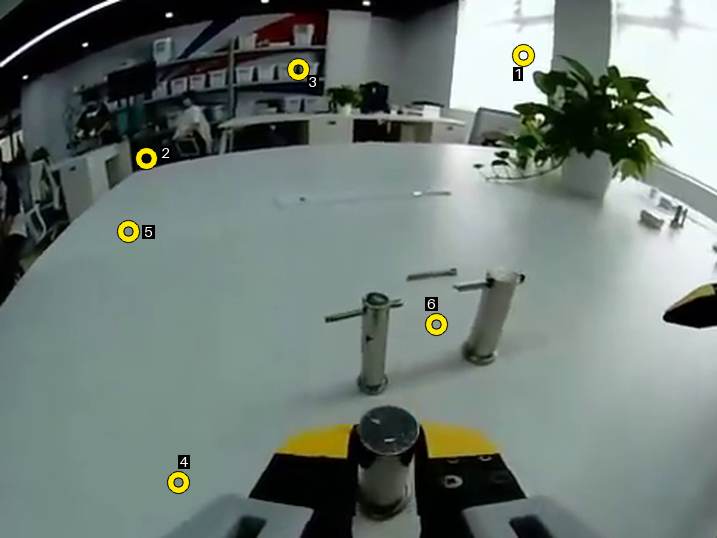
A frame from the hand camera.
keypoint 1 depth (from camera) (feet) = 8
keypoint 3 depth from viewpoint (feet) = 14
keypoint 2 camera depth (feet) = 11
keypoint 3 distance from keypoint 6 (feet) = 18
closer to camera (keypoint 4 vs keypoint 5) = keypoint 4
